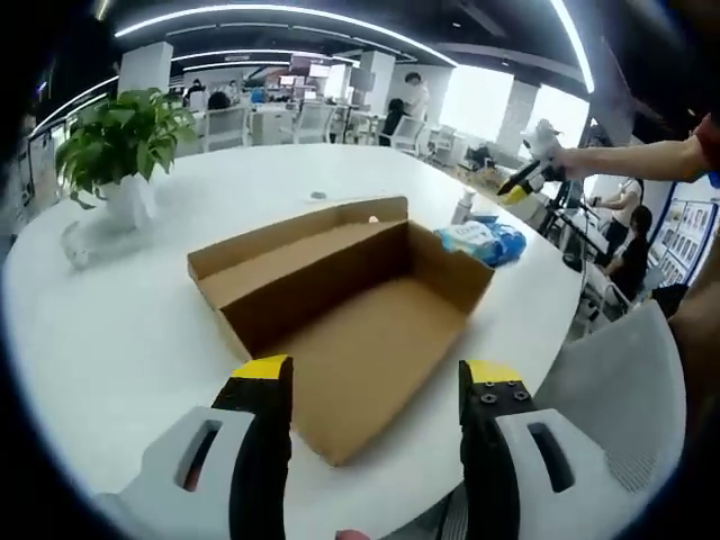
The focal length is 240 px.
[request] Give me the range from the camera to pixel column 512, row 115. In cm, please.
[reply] 362
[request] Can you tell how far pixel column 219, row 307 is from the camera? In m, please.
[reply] 0.17
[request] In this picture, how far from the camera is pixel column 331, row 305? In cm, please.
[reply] 30
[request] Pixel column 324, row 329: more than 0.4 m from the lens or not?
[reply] No.
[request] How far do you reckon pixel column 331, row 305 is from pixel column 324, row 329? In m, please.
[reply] 0.04
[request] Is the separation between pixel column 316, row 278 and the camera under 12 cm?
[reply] No.
